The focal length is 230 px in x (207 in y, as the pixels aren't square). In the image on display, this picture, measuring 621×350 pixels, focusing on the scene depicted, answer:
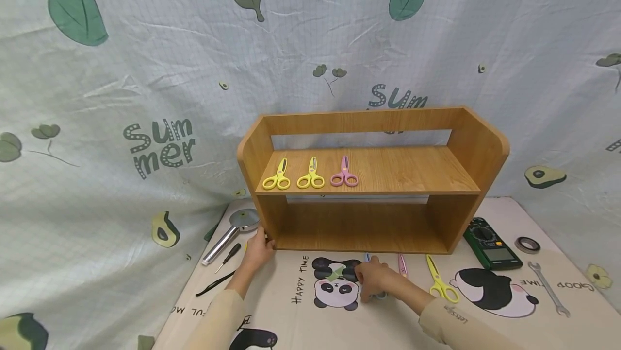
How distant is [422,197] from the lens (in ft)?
2.54

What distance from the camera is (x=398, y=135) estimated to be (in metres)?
0.64

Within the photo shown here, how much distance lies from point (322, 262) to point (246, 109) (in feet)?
1.62

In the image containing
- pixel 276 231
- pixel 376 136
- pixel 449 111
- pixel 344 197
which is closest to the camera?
pixel 449 111

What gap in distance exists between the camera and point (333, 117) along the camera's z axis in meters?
0.58

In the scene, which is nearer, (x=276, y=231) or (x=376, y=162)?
(x=376, y=162)

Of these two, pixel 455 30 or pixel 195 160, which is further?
pixel 195 160

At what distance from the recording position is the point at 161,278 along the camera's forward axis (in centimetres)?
52.6

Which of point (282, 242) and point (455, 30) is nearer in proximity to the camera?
point (455, 30)

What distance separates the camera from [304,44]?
1.681ft

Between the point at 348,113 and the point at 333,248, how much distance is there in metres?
0.41

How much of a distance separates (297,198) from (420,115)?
49.9 cm

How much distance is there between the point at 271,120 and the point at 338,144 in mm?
207

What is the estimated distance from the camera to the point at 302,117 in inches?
23.16

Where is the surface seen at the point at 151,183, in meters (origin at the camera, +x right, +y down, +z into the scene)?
(-0.340, 0.018, 0.488)

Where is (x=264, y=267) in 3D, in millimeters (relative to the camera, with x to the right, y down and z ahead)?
(-133, 280, 637)

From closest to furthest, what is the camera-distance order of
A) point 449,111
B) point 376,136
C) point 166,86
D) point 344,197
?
point 166,86, point 449,111, point 376,136, point 344,197

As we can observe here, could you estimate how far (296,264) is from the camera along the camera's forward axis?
63.9 cm

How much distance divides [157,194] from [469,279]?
0.76 meters

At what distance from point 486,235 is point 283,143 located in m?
0.63

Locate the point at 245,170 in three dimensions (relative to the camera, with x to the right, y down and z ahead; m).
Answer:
(-0.141, -0.011, 0.485)

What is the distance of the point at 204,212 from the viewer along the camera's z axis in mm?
693

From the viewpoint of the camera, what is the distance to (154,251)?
0.49 metres
